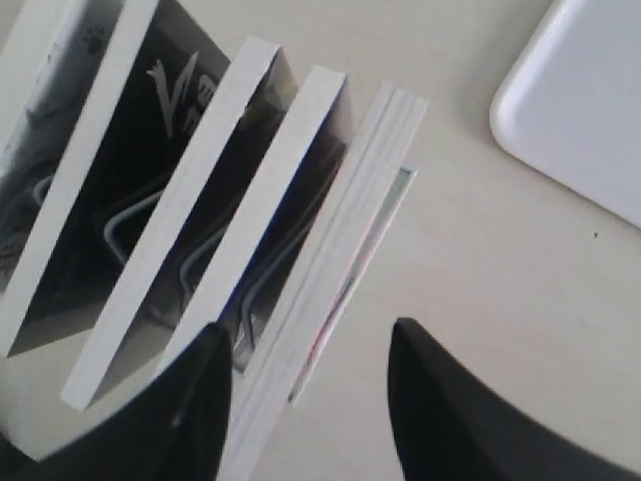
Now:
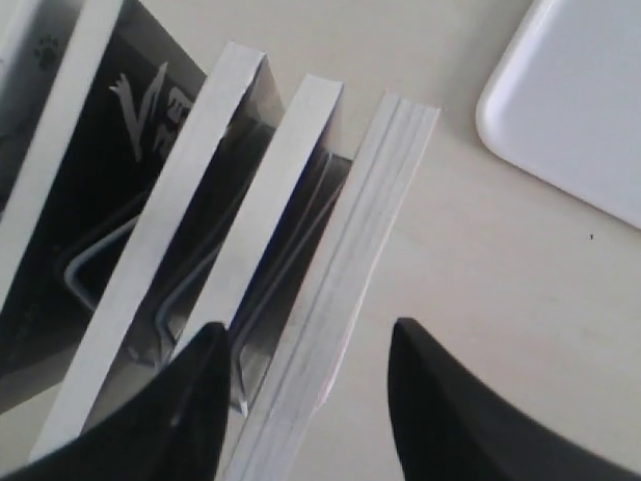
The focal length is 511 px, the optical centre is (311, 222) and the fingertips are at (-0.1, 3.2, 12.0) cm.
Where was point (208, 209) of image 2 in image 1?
[229, 181]
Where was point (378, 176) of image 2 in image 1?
[371, 157]
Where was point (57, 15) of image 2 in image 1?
[104, 7]
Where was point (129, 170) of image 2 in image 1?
[162, 144]
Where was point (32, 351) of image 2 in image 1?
[73, 296]
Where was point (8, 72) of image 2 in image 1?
[62, 55]
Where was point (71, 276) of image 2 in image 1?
[109, 232]
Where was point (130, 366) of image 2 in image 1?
[148, 327]
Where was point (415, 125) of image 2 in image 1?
[406, 114]
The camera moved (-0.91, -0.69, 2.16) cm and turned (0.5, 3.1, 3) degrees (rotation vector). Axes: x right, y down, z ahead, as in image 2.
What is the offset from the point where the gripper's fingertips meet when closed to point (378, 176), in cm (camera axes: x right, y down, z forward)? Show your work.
Same point in image 1: (371, 157)
Lens distortion: small
Corrected for the turn = (371, 157) rotated by (-0.5, -3.1, -3) degrees = (340, 160)
Disparity in x = 340 - 378 = -38 px
Pixels from centre = 340 - 311 = 29 px
Depth = (focal length × move right - pixels from centre × move ahead) / disparity = (511 × (-0.91) - 29 × 2.16) / (-38) = (-465.01 - 62.64) / (-38) = -527.65 / (-38) = 13.9 cm
Right of the camera = (x - centre x) × depth / focal length = (378 - 311) × 13.9 / 511 = 1.8 cm
Down from the camera = (y - centre y) × depth / focal length = (176 - 222) × 13.9 / 511 = -1.3 cm
Offset = (right, down, depth) - fingertips = (1.8, -1.3, 13.9) - (-0.1, 3.2, 12.0) = (1.9, -4.5, 1.9) cm
If I closed now, would that point be between the fingertips? no
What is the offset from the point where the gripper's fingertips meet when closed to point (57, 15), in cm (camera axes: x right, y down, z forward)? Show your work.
Same point in image 1: (104, 7)
Lens distortion: small
Corrected for the turn = (104, 7) rotated by (-0.5, -3.1, -3) degrees = (61, 19)
Disparity in x = 61 - 57 = 4 px, too small to triangulate
Depth by eye ≈ 17.1 cm
Right of the camera = (x - centre x) × depth / focal length = (57 - 311) × 17.1 / 511 = -8.5 cm
Down from the camera = (y - centre y) × depth / focal length = (15 - 222) × 17.1 / 511 = -6.9 cm
Offset = (right, down, depth) - fingertips = (-8.5, -6.9, 17.1) - (-0.1, 3.2, 12.0) = (-8.4, -10.1, 5.1) cm
If I closed now, would that point be between the fingertips? no
